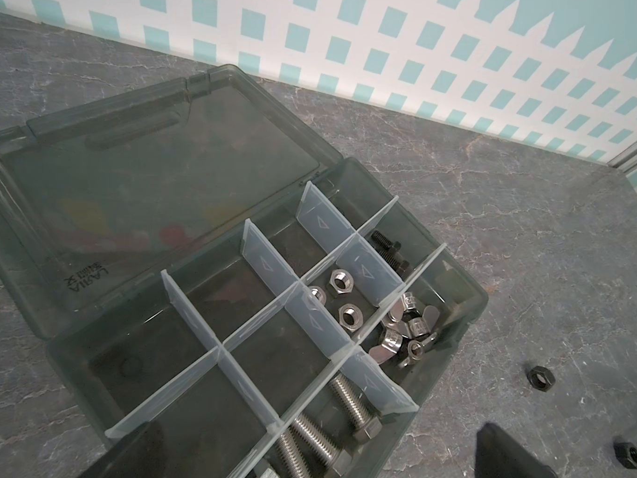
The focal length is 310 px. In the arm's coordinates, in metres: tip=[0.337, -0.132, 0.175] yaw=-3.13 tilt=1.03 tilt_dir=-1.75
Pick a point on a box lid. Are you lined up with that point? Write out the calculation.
Box lid: pixel (88, 195)
Where the gripper would land if lowered vertically: (257, 453)
Offset right in the picture: about -0.162 m
Offset up in the picture: about 0.191 m
Picture right, in the arm's axes = (cos(yaw), sin(yaw)) = (cos(-3.13), sin(-3.13)) = (-1.000, -0.012)
Picture up, in the arm's axes = (-sin(yaw), cos(yaw)) = (0.012, -1.000)
Move = offset right * picture right + offset up * picture up = -0.162 * (-1.000, -0.012) + 0.191 * (0.012, -1.000) = (0.164, -0.189) m
Target = tip + move = (0.337, -0.132) + (0.164, -0.189) = (0.501, -0.321) m
Length of the move = sqrt(0.164^2 + (-0.189)^2) = 0.250 m
Lined up (within 0.02 m)? 0.250 >= 0.02, so no
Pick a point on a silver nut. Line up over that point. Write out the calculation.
Silver nut: pixel (340, 278)
Where the gripper would land if lowered vertically: (257, 453)
Offset right in the picture: about 0.076 m
Offset up in the picture: about 0.142 m
Picture right, in the arm's axes = (cos(yaw), sin(yaw)) = (cos(-3.13), sin(-3.13)) = (-1.000, -0.012)
Picture up, in the arm's axes = (-sin(yaw), cos(yaw)) = (0.012, -1.000)
Move = offset right * picture right + offset up * picture up = 0.076 * (-1.000, -0.012) + 0.142 * (0.012, -1.000) = (-0.074, -0.143) m
Target = tip + move = (0.337, -0.132) + (-0.074, -0.143) = (0.263, -0.275) m
Length of the move = sqrt((-0.074)^2 + (-0.143)^2) = 0.161 m
Lined up to begin with (within 0.02 m)? 0.161 >= 0.02, so no
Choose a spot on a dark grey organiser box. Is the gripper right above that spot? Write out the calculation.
Dark grey organiser box: pixel (159, 214)
Where the gripper would land if lowered vertically: (257, 453)
Offset right in the picture: about -0.100 m
Offset up in the picture: about 0.184 m
Picture right, in the arm's axes = (cos(yaw), sin(yaw)) = (cos(-3.13), sin(-3.13)) = (-1.000, -0.012)
Picture up, in the arm's axes = (-sin(yaw), cos(yaw)) = (0.012, -1.000)
Move = offset right * picture right + offset up * picture up = -0.100 * (-1.000, -0.012) + 0.184 * (0.012, -1.000) = (0.102, -0.183) m
Target = tip + move = (0.337, -0.132) + (0.102, -0.183) = (0.439, -0.315) m
Length of the move = sqrt(0.102^2 + (-0.183)^2) = 0.210 m
Lined up (within 0.02 m)? 0.210 >= 0.02, so no
